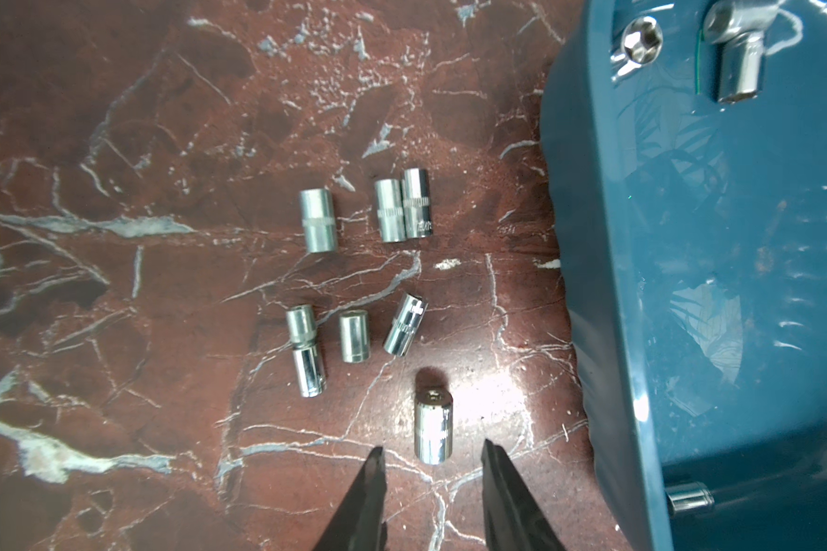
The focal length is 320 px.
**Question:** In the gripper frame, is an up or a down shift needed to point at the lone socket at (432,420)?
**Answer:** down

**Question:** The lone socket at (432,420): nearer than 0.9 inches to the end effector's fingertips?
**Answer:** no

